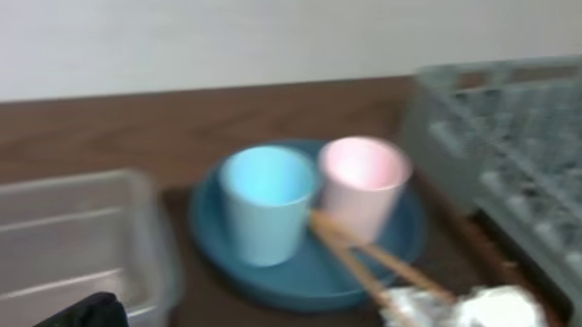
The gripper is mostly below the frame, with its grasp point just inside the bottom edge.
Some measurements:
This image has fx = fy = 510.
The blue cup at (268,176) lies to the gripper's left.
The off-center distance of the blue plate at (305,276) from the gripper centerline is 47 millimeters left.
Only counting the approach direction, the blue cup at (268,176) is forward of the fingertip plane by 308 millimeters.
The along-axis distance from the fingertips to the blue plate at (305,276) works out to 272 millimeters.
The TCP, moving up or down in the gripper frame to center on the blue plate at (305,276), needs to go 230 millimeters down.
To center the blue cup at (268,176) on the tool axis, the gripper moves 79 millimeters left and 150 millimeters down.
